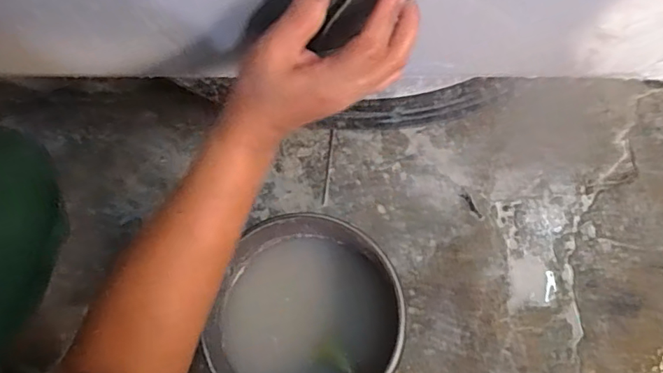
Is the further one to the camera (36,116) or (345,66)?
(36,116)

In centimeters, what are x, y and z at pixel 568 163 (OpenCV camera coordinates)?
(38.2, -3.7, 84.4)

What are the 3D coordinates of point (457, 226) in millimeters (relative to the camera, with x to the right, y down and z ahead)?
(201, 64, 836)

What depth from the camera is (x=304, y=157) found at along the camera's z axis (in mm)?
897

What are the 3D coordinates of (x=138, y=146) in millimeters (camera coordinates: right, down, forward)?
(-346, -72, 935)

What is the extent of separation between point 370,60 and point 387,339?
38.4cm

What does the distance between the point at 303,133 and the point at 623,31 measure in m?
0.558

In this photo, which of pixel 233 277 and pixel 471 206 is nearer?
pixel 233 277

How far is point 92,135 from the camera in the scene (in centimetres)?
94.4

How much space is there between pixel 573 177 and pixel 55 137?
89.5cm

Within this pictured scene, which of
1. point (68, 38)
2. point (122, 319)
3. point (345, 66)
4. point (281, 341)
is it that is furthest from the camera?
point (281, 341)

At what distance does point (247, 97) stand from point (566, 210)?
25.05 inches

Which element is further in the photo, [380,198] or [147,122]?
[147,122]

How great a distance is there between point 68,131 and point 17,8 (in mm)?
565

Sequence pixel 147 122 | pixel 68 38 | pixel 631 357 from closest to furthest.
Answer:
1. pixel 68 38
2. pixel 631 357
3. pixel 147 122

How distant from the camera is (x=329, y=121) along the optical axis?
0.853m

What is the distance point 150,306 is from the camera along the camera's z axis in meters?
0.397

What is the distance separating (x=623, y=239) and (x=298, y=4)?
0.695 metres

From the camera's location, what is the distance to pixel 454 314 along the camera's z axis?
2.600ft

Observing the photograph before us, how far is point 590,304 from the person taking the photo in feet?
2.573

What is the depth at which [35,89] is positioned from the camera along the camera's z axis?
0.963m

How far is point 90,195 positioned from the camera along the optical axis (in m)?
0.908

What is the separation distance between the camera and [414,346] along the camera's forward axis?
779mm
